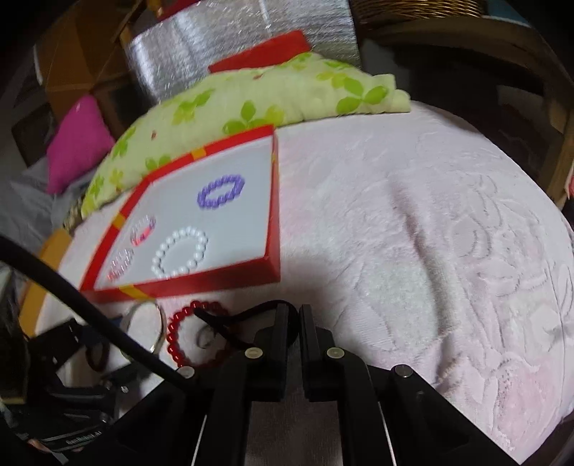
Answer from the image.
Measured from the camera, the surface at (121, 216) is 27.8 centimetres away.
The depth of the surface at (237, 130) minus the depth of the surface at (295, 378) comes out to 24.9 centimetres.
Comparing how far the surface at (240, 312) and the surface at (422, 372) are from the camera, the farther is the surface at (240, 312).
Ranking the surface at (464, 261) and the surface at (469, 173) by depth, the farther comes out as the surface at (469, 173).
A string stretched from the surface at (237, 130) to the surface at (121, 216) would measure 26.0 centimetres.
A string stretched from the surface at (469, 173) to the surface at (464, 261) would measure 15.0 centimetres.
